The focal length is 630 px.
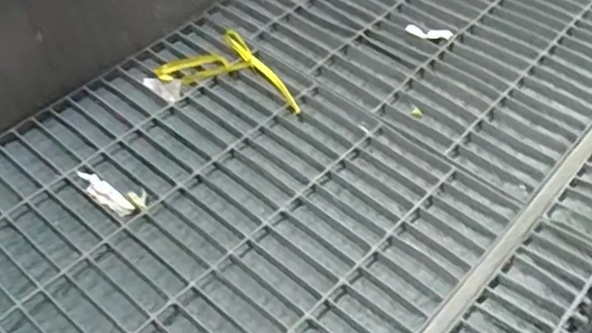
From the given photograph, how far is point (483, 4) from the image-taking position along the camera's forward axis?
1.532m

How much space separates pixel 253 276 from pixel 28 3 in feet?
2.269

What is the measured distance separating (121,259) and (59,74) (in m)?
0.450

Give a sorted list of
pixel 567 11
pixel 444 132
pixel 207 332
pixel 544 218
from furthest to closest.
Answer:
pixel 567 11, pixel 444 132, pixel 544 218, pixel 207 332

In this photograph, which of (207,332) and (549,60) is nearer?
(207,332)

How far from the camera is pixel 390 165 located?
1268 millimetres

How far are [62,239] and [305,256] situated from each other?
1.464ft

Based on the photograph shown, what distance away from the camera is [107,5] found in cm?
138.2

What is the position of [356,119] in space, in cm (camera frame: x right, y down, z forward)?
(13.2, -9.9, 134.3)

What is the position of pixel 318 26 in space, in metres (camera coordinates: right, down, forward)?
(0.060, -0.349, 1.590)

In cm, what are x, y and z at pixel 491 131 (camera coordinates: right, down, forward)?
(41.8, -7.5, 132.6)

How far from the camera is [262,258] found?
1131mm

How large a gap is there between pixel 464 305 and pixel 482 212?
21.6 centimetres

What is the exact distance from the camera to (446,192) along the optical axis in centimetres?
121.7

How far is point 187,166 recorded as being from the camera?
4.189 ft

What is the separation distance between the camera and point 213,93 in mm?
1385

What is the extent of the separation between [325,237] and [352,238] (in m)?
0.050

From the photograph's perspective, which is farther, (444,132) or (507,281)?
(444,132)

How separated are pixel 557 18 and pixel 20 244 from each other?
1275 millimetres

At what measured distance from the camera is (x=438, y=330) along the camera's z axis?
39.70 inches

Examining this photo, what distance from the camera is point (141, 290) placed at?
110.2 centimetres

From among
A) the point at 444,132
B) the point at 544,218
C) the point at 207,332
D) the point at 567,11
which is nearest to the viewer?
the point at 207,332

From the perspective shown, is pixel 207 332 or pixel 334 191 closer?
pixel 207 332
